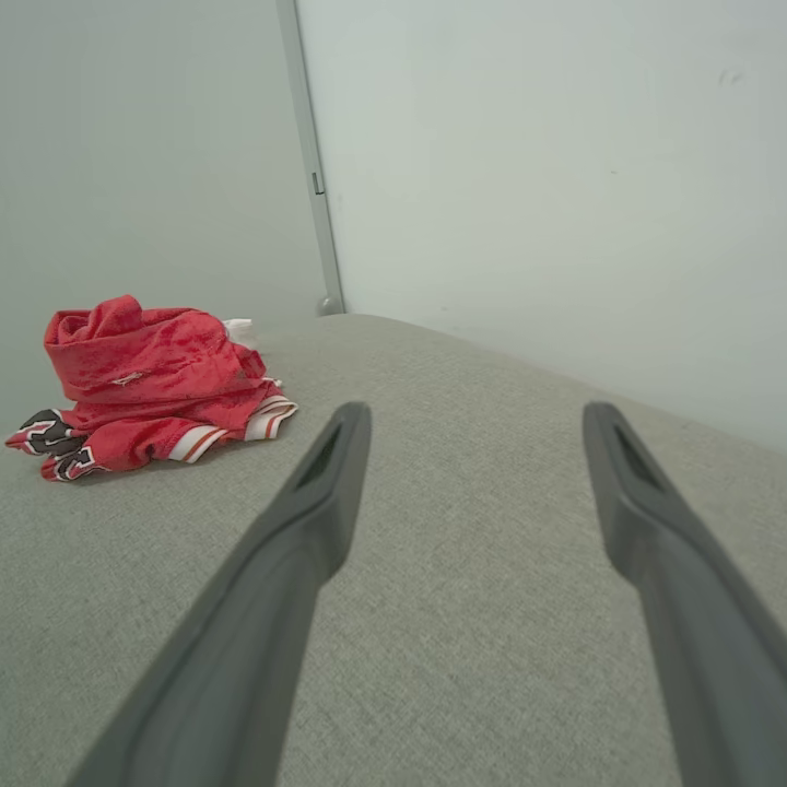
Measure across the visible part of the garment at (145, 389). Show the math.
Physical span ≈ 11.7 cm
Opposite edges: (132, 298), (155, 457)
Apparent span = √((155 − 132)² + (457 − 298)²) = 161 px
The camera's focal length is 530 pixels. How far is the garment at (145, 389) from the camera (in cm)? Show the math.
Distance from the camera = focal length × physical span ÷ apparent span = 530 × 11.7 ÷ 161 = 38.5 cm
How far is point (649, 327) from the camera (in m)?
0.616
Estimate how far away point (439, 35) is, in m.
0.667
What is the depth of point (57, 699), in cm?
24.4
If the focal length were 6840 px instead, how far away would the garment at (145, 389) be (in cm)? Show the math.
Distance from the camera = focal length × physical span ÷ apparent span = 6840 × 11.7 ÷ 161 = 497.1 cm
